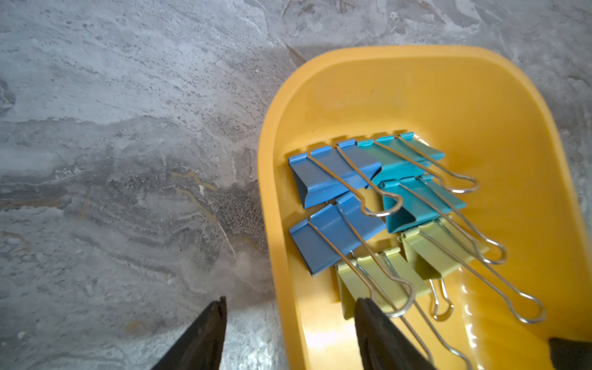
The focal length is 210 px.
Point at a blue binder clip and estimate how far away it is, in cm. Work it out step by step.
Location: (422, 193)
Opposite edges: (419, 176), (427, 221)
Size in the image = √((427 − 419)² + (221 − 176)²) = 46 px
Real size ≈ 3.0 cm
Distance = focal length × real size ÷ size in the image = 210 × 3.0 ÷ 46 = 13.7 cm
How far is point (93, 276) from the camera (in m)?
0.113
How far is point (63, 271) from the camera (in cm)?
11.0
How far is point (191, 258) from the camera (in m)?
0.124
